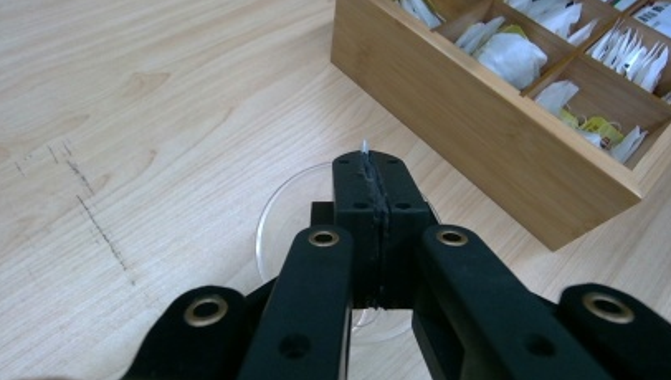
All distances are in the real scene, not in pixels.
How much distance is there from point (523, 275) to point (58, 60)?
381mm

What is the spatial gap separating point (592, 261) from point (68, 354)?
1.043 ft

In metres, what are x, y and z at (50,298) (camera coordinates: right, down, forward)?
(-0.158, 0.060, 0.199)

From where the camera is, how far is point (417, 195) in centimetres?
9.6

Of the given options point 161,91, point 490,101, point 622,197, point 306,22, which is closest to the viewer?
point 622,197

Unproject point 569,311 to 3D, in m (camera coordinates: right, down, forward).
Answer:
(0.040, 0.021, 0.060)

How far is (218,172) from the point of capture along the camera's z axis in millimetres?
248

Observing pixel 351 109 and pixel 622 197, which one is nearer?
pixel 622 197

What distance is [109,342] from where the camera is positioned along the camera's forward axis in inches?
7.49

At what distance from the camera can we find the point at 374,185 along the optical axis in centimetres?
10.5

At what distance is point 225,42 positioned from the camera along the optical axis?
1.032 ft

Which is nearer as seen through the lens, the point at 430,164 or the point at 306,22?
the point at 430,164

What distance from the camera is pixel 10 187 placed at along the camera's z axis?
22.9cm

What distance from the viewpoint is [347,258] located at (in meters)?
0.073

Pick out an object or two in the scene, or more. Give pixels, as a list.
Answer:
- tea bag tag (364, 147)

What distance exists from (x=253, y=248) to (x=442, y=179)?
0.141 meters

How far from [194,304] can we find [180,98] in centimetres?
25.3

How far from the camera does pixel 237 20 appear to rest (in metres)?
0.331
